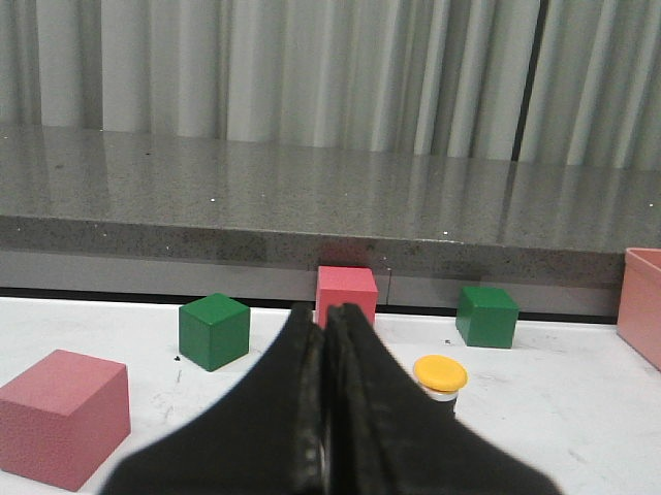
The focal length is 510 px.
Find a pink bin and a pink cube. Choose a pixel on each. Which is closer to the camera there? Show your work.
Pink bin: pixel (638, 319), depth ≈ 54.9 cm
Pink cube: pixel (65, 422), depth ≈ 31.3 cm
Comparison: 31.3 < 54.9
Closer: pink cube
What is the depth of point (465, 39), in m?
1.134
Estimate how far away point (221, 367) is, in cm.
47.1
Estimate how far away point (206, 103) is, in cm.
115.6
